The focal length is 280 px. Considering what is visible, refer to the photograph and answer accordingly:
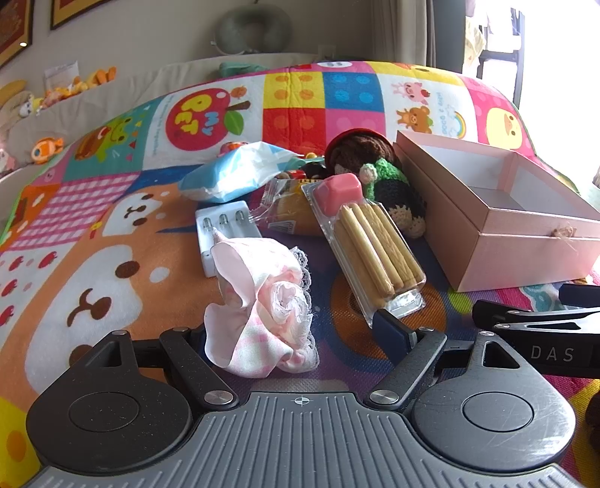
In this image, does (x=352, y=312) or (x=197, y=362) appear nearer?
(x=197, y=362)

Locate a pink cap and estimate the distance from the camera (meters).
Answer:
(339, 193), 0.193 meters

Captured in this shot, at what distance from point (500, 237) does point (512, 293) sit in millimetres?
63

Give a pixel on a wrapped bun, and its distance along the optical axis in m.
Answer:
[293, 214], 0.215 m

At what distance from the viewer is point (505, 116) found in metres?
0.429

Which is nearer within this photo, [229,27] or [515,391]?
[515,391]

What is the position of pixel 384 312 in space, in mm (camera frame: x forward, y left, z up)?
(125, -38, -30)

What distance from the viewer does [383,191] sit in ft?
0.717

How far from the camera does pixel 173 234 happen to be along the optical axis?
0.772 feet

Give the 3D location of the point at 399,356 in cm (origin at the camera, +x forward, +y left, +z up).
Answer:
(10.3, -3.9, -4.3)

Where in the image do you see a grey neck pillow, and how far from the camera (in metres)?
(255, 29), 0.893 metres

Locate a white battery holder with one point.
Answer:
(221, 233)

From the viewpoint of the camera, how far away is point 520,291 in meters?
0.178

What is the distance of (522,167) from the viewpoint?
28.7 cm

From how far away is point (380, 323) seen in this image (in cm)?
12.1

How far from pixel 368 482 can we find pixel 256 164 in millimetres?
266

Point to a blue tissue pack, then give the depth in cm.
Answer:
[233, 173], 23.9 cm

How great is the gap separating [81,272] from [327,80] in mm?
453

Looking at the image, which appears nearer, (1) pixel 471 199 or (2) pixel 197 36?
(1) pixel 471 199

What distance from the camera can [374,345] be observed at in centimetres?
14.9

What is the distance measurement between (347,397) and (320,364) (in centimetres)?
8.2

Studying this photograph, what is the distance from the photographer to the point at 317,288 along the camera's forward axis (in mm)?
187

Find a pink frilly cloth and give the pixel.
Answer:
[262, 319]
